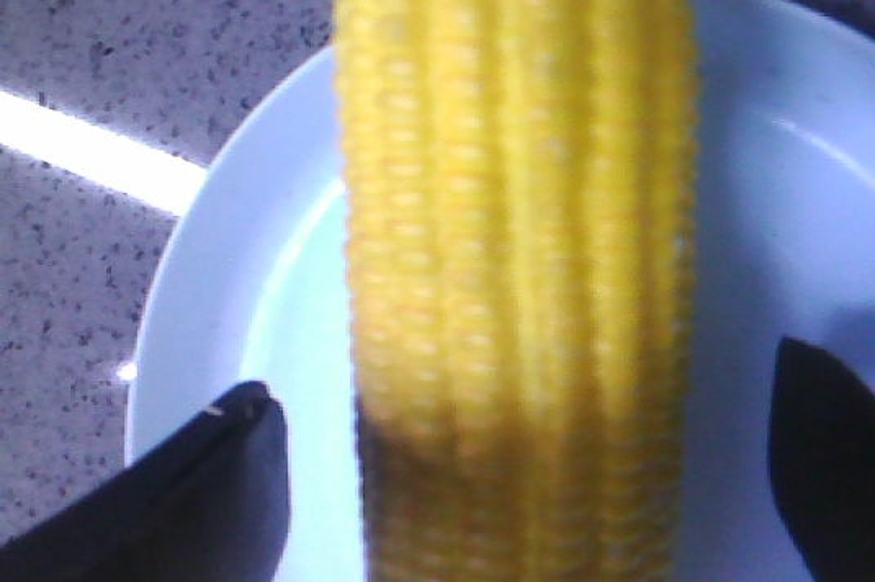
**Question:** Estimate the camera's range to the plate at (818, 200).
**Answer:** About 13.7 centimeters.

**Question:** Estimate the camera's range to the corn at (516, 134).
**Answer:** About 9.8 centimeters.

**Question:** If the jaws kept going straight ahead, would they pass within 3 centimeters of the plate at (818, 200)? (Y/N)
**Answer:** N.

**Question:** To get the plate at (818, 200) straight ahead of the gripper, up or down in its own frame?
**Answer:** Up.

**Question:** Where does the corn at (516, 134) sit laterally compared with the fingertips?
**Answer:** Left by 0.3 centimeters.

